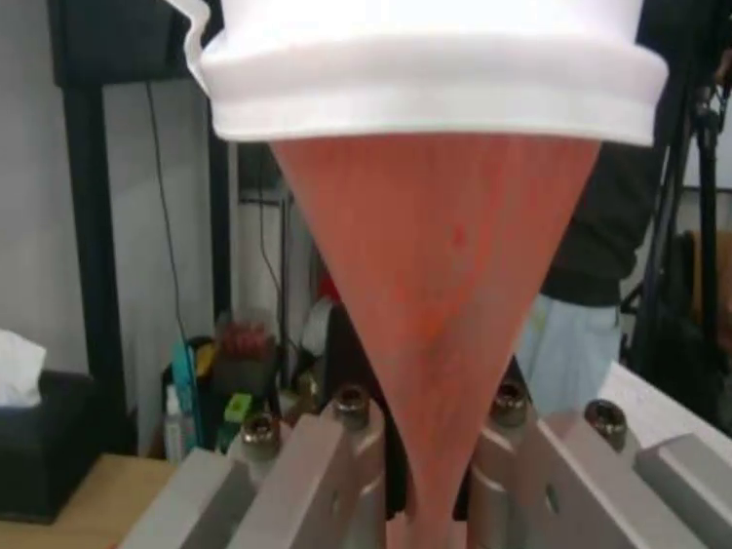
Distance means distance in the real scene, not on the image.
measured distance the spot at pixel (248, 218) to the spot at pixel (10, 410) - 1.03 meters.
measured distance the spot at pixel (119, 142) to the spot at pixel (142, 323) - 0.32 meters.
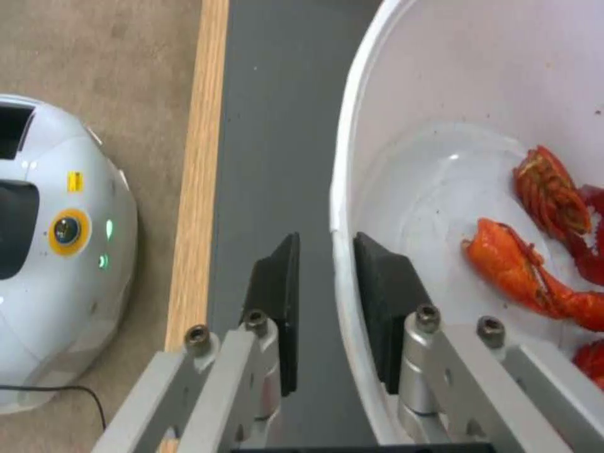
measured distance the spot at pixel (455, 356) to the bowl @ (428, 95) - 0.14 meters.
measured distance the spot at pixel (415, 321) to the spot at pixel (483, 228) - 0.12 meters.
